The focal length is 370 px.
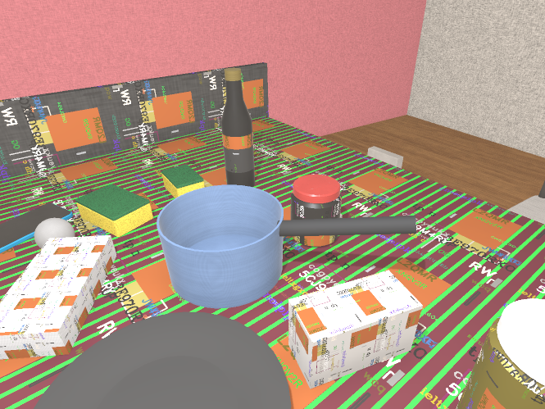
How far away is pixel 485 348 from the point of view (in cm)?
28.6

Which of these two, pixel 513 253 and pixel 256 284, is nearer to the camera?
pixel 256 284

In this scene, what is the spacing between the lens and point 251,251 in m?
0.443

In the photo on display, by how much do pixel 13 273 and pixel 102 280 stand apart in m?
0.144

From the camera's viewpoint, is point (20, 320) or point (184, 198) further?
point (184, 198)

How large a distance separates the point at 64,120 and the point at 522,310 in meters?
0.920

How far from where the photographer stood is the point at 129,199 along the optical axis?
65.4 cm

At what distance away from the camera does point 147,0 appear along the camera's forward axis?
232.4 centimetres

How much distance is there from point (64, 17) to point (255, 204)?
2220mm

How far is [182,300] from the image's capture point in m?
0.493

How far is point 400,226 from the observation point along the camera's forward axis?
42.8cm

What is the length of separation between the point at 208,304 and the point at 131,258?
0.565 feet

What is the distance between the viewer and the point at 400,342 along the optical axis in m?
0.396

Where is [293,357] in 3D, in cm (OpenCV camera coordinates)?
(2.4, 17.4, 41.1)

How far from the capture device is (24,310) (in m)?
0.431

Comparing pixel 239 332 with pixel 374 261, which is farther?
pixel 374 261

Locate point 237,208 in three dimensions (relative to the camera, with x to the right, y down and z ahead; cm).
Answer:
(-5.6, 0.7, 59.0)
